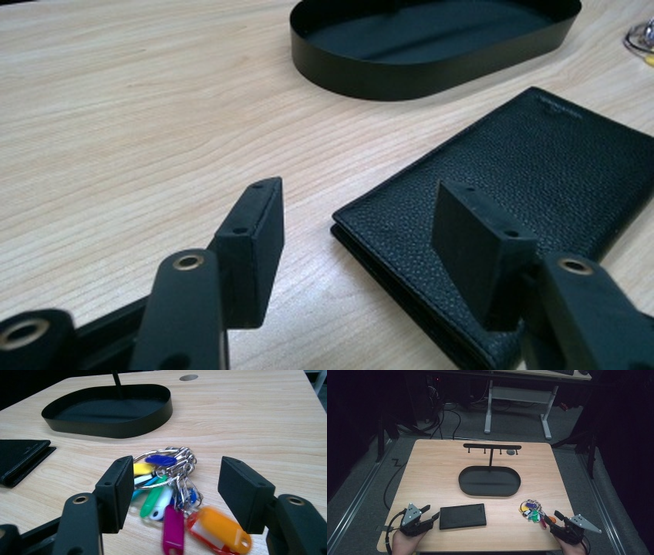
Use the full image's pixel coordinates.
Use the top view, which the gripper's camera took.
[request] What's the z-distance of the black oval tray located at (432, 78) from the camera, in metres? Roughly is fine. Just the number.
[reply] 0.24
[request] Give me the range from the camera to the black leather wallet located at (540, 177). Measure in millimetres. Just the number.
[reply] 177
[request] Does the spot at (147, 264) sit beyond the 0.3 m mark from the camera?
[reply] No.
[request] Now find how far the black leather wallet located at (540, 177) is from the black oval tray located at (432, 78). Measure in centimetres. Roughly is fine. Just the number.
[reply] 11
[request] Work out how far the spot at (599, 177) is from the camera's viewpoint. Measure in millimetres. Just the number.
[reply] 177
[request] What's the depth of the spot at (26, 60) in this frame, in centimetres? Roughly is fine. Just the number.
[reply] 28
